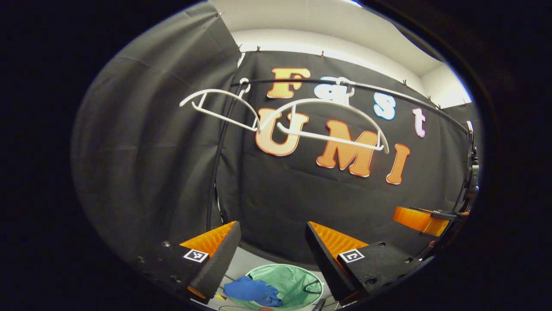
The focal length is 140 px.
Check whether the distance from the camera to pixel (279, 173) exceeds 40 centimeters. Yes.
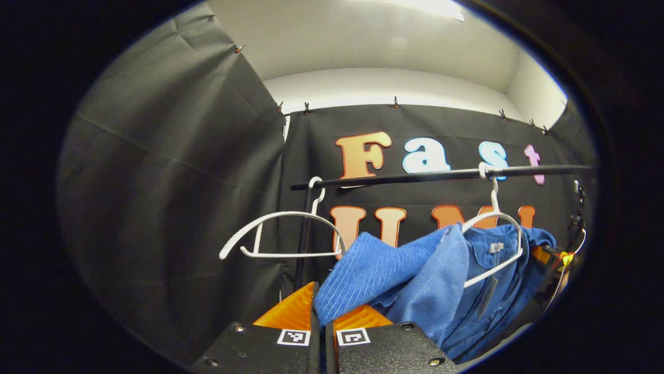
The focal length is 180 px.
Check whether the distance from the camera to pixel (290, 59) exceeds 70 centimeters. Yes.
